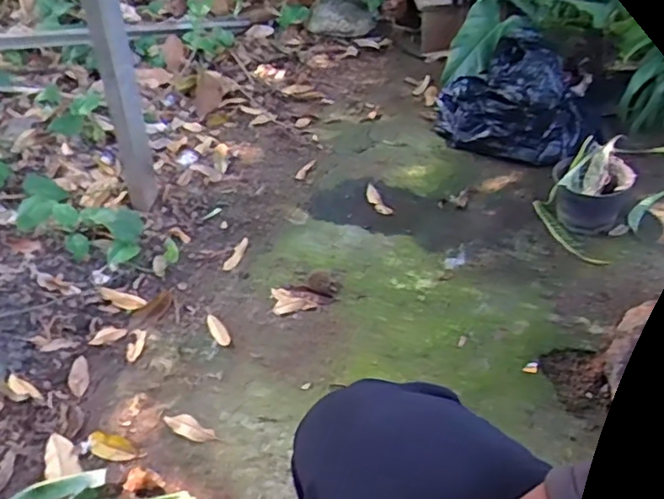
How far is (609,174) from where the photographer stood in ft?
4.016

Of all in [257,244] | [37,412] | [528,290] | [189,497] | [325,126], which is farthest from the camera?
[325,126]

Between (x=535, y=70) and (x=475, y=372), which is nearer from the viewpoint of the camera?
(x=475, y=372)

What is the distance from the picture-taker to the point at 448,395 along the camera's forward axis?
0.520 meters

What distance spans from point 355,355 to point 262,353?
0.160 meters

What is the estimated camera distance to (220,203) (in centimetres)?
143.8

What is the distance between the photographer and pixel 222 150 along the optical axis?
1.580m

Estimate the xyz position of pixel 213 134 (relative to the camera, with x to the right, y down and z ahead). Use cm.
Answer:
(-31.1, -30.2, 166.0)

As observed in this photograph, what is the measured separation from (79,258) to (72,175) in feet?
0.982

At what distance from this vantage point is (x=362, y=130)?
64.78 inches

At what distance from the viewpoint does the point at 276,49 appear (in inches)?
79.60

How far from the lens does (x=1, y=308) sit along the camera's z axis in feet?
3.685

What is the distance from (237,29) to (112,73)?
3.044ft

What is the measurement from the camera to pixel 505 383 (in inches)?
39.91

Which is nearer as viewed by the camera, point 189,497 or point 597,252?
point 189,497

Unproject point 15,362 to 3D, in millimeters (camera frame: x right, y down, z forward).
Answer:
(-540, 192, 1080)

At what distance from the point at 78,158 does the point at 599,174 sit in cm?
116.3

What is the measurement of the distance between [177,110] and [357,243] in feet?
2.385

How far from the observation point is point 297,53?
202.6 cm

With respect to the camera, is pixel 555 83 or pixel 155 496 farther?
pixel 555 83

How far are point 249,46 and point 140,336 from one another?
117.8cm

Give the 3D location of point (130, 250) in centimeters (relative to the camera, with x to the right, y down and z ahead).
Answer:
(-39.1, 0.2, 122.7)

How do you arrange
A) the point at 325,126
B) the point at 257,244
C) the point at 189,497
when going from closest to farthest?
the point at 189,497
the point at 257,244
the point at 325,126
